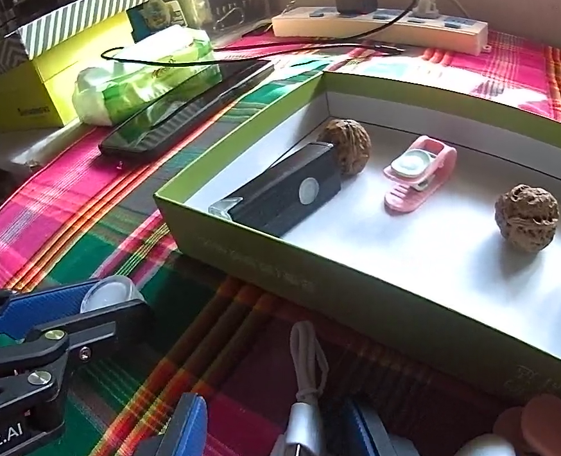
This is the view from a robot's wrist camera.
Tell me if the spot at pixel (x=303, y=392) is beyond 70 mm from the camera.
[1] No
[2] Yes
2

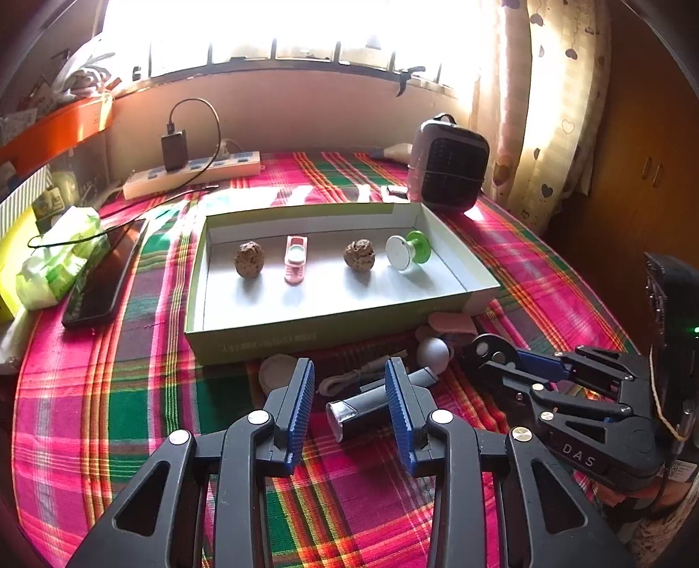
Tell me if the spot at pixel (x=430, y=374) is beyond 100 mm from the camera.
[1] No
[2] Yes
2

